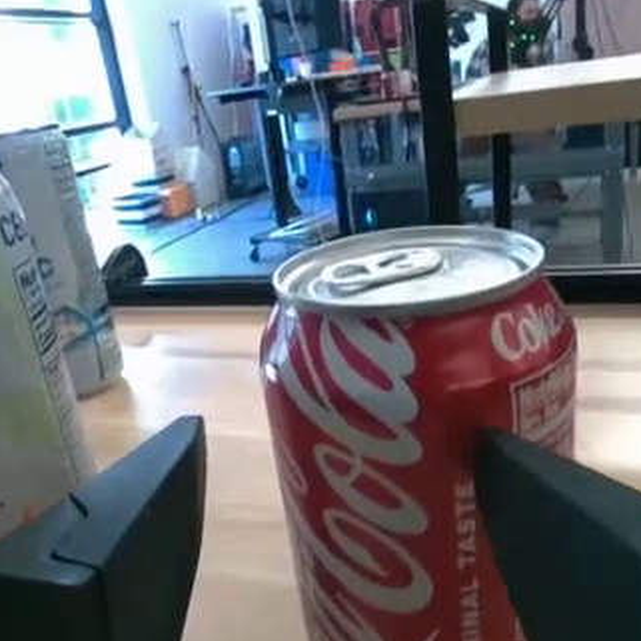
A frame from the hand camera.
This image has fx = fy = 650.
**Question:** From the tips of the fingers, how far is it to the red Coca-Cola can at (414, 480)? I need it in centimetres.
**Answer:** 1.1 cm

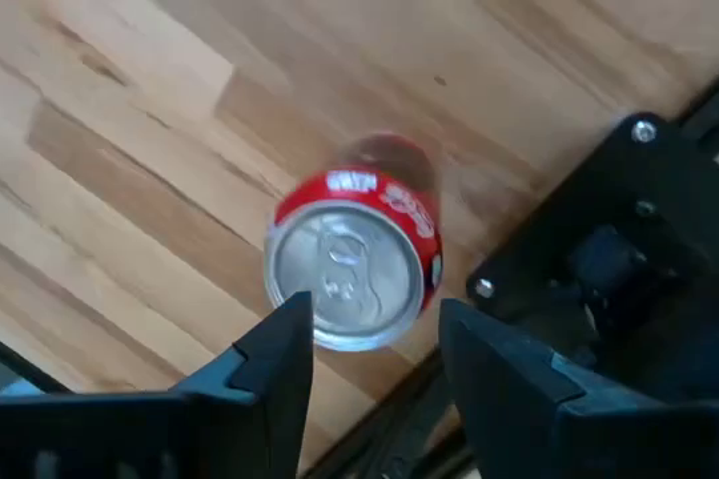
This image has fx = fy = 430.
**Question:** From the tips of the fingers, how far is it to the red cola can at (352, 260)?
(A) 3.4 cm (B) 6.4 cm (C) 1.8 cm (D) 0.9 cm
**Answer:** (A) 3.4 cm

